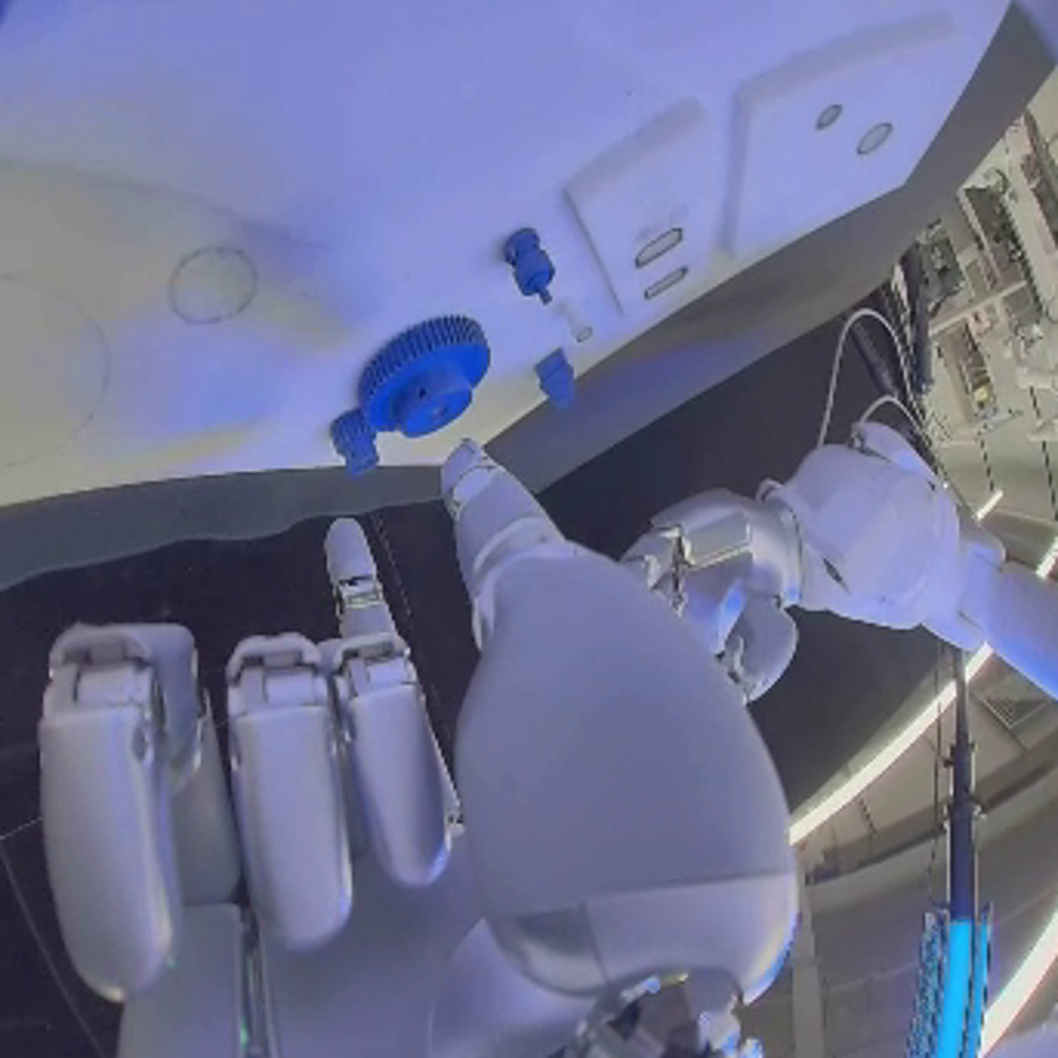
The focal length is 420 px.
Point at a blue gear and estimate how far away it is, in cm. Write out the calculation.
Position in the image: (427, 374)
Opposite edges: (361, 410), (485, 348)
Apparent span = √((485 - 361)² + (410 - 348)²) = 139 px
Actual span ≈ 5.8 cm
Depth = focal length · actual span / apparent span = 420 · 5.8 / 139 = 17.5 cm
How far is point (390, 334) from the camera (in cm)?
15.0
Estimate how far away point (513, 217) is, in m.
0.12
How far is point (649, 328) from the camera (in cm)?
25.9
